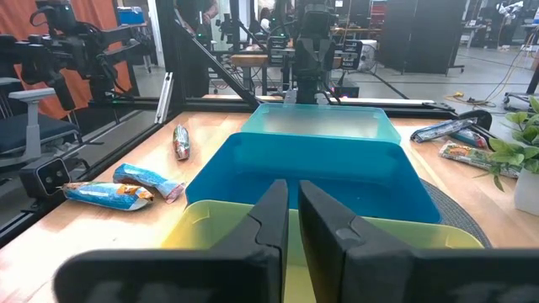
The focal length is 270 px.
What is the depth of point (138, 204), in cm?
35.9
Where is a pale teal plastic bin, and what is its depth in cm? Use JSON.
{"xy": [356, 122], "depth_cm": 49.0}
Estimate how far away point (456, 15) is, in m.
4.79
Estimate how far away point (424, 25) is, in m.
4.96
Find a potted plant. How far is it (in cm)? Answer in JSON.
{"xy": [511, 155], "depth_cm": 32.8}
